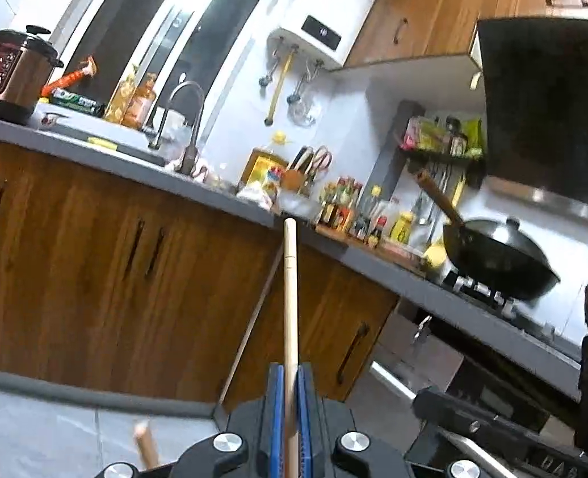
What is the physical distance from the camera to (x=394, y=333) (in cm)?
67.4

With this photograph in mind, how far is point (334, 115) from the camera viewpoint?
62.50 inches

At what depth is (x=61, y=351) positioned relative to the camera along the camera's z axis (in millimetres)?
821

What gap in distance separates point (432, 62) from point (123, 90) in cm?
120.4

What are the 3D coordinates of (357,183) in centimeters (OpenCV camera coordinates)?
(25.8, -23.2, 141.1)

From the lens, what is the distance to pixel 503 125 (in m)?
0.993

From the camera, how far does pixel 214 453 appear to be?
0.223 feet

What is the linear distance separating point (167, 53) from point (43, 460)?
1645 mm

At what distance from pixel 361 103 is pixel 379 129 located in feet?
0.519

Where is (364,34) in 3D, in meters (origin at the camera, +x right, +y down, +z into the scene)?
(0.333, -0.994, 1.453)

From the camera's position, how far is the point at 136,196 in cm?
84.7

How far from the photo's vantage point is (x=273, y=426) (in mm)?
82

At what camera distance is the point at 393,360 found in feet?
2.141

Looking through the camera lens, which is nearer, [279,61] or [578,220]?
[578,220]

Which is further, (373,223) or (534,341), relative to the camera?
(373,223)

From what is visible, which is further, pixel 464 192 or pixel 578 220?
pixel 464 192

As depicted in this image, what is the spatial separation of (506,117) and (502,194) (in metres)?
0.294
